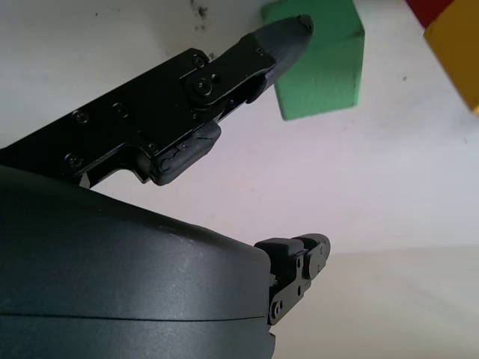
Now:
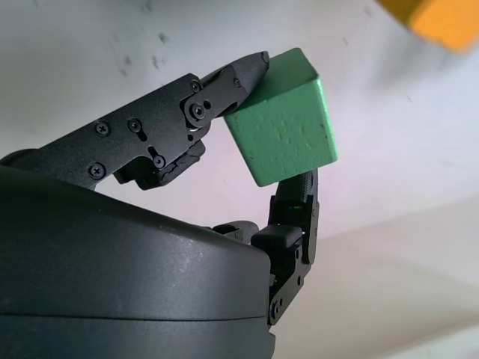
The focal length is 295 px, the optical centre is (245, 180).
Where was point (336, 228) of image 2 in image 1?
[361, 244]
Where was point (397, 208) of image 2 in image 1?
[430, 235]
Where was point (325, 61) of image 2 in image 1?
[379, 91]
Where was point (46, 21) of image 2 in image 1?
[105, 30]
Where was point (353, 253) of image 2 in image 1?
[374, 272]
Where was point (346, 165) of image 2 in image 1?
[383, 189]
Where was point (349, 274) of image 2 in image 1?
[366, 292]
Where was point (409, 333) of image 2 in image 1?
out of view
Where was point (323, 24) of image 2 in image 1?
[383, 55]
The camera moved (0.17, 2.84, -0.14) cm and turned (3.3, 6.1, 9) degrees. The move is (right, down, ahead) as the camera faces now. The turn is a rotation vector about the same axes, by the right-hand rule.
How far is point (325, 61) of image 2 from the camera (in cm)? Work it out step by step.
Match in image 1: (379, 91)
Lens distortion: small
Without the rotation = (379, 91) rotated by (-3.3, -6.1, -9) degrees = (328, 96)
Disparity in y = 96 - 61 = 35 px
Pixels from centre = 96 - 180 = -84 px
Depth = (focal length · move down - pixels from centre · move ahead) / disparity = (295 · 2.84 - (-84) · (-0.14)) / 35 = (837.8 - 11.76) / 35 = 826.04 / 35 = 23.6 cm
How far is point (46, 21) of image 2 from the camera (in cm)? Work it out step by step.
Match in image 1: (105, 30)
Lens distortion: small
Without the rotation = (105, 30) rotated by (-3.3, -6.1, -9) degrees = (47, 69)
Disparity in y = 69 - 21 = 48 px
Pixels from centre = 69 - 180 = -111 px
Depth = (focal length · move down - pixels from centre · move ahead) / disparity = (295 · 2.84 - (-111) · (-0.14)) / 48 = (837.8 - 15.54) / 48 = 822.26 / 48 = 17.1 cm
